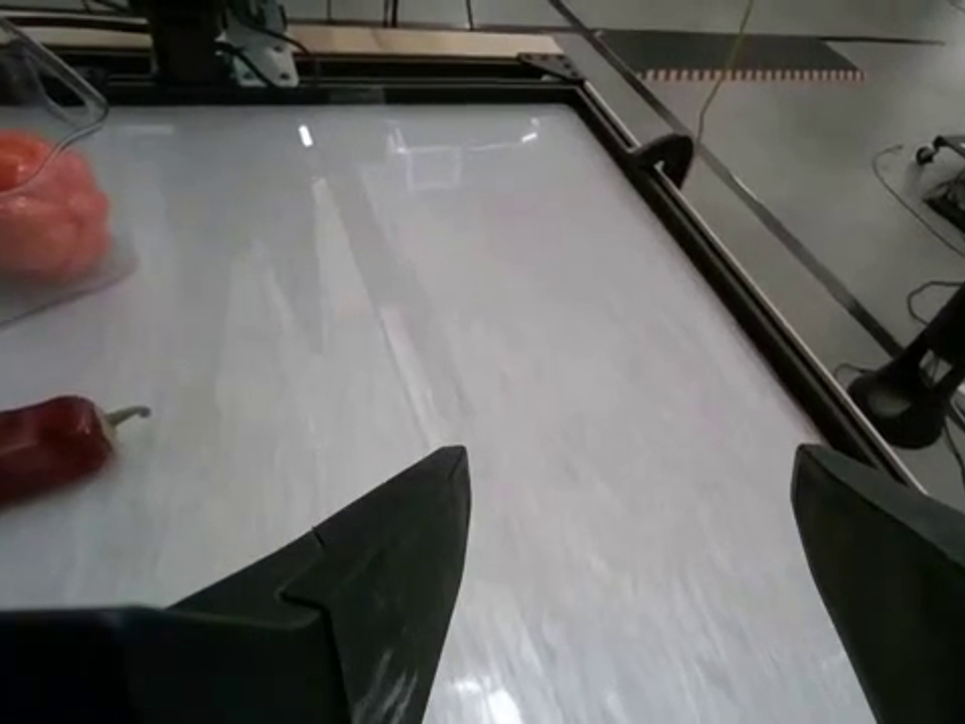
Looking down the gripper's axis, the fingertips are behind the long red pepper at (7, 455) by 6.5 inches.
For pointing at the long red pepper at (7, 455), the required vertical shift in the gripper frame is down.
